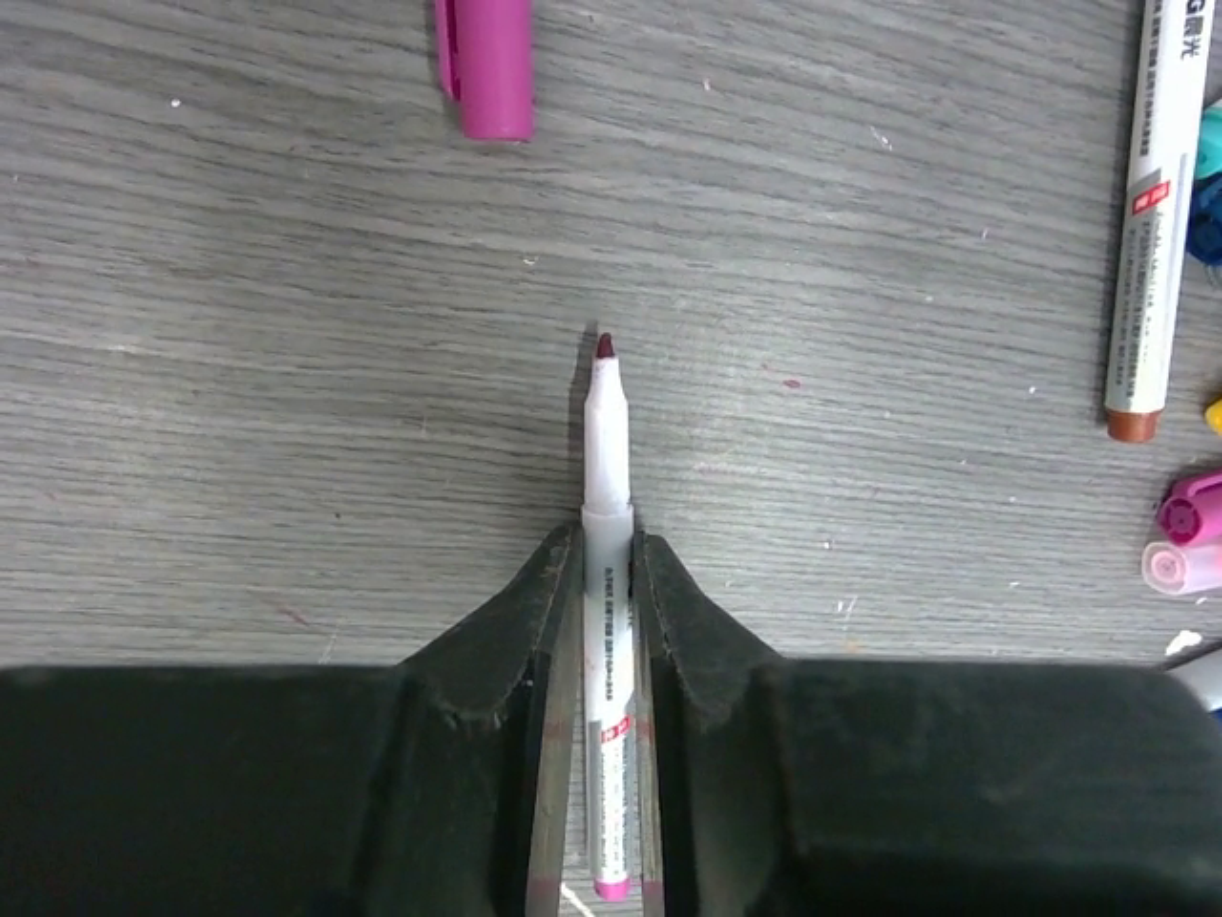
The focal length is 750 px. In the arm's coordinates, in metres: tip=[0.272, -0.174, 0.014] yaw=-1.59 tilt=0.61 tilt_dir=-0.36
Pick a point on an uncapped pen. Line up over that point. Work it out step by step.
Uncapped pen: at (604, 432)
Spot straight below the gripper: (599, 546)
Offset right in the picture: about 0.001 m
Offset up in the picture: about 0.024 m
Picture right, in the arm's axes = (cos(yaw), sin(yaw)) = (cos(-1.59), sin(-1.59)) = (-0.019, -1.000)
Picture up, in the arm's axes = (-sin(yaw), cos(yaw)) = (1.000, -0.019)
Move = offset right * picture right + offset up * picture up = 0.001 * (-0.019, -1.000) + 0.024 * (1.000, -0.019) = (0.024, -0.001) m
Goal = tip + move = (0.272, -0.174) + (0.024, -0.001) = (0.296, -0.175) m
Distance to move = sqrt(0.024^2 + (-0.001)^2) = 0.024 m
Lined up already (within 0.02 m)? 0.024 >= 0.02, so no
